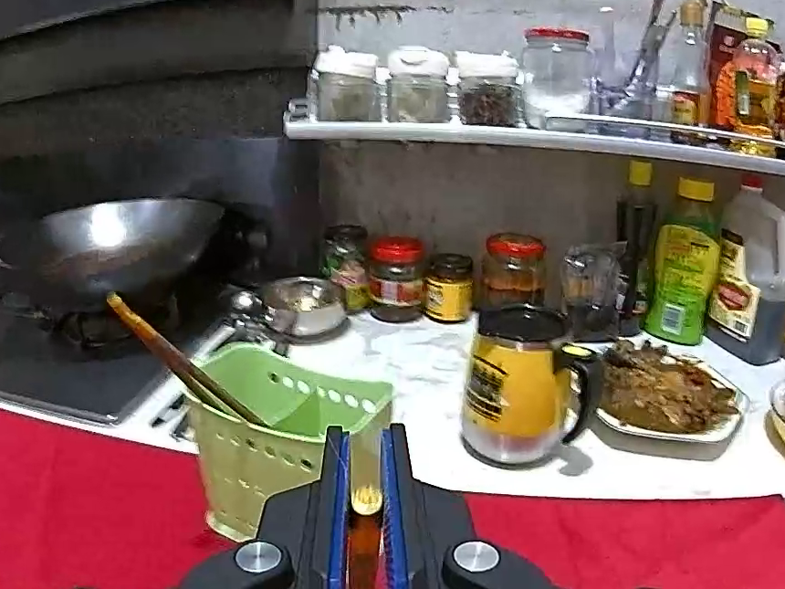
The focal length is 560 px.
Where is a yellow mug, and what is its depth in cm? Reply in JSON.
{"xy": [525, 371], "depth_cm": 46.0}
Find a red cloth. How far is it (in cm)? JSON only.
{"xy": [7, 511], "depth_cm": 41.1}
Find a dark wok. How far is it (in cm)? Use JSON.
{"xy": [104, 264], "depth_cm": 60.1}
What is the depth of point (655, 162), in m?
0.694
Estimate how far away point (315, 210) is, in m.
0.860
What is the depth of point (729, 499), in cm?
41.8
